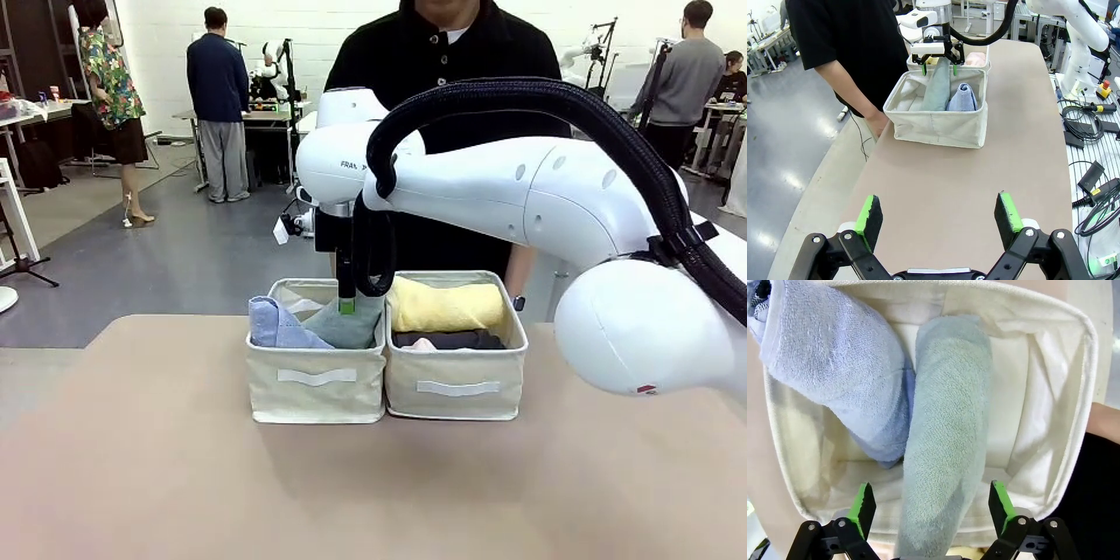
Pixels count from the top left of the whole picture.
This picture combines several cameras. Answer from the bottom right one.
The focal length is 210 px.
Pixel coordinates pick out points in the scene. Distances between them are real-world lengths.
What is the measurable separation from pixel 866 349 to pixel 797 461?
12.5cm

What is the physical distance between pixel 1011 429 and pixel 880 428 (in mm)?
177

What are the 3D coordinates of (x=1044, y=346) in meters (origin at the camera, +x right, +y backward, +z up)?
(0.123, -0.202, 0.086)

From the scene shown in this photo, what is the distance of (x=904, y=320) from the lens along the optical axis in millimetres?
226

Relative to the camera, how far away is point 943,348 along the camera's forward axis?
0.17 meters

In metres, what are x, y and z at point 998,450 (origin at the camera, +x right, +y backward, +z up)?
(0.091, -0.288, -0.037)

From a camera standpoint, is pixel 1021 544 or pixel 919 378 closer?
pixel 1021 544

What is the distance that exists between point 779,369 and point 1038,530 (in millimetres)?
157

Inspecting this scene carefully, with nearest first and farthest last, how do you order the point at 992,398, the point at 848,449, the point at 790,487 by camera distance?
the point at 790,487
the point at 992,398
the point at 848,449

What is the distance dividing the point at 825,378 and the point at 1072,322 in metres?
0.20

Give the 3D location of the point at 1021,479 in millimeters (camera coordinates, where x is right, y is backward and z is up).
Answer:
(110, -243, -69)

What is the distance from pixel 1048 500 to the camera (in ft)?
0.67

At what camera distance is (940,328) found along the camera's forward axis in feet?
0.61

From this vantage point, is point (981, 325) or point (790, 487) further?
point (981, 325)

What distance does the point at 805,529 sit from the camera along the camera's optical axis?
79 millimetres

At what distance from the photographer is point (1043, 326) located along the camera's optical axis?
0.585 feet

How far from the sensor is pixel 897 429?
214mm

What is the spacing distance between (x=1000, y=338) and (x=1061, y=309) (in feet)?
0.36

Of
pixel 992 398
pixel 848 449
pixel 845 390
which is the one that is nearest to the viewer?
pixel 845 390

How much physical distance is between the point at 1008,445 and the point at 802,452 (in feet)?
0.84

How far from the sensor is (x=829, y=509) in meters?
0.19

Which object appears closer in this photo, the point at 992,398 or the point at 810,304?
the point at 810,304

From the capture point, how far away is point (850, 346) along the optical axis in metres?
0.13
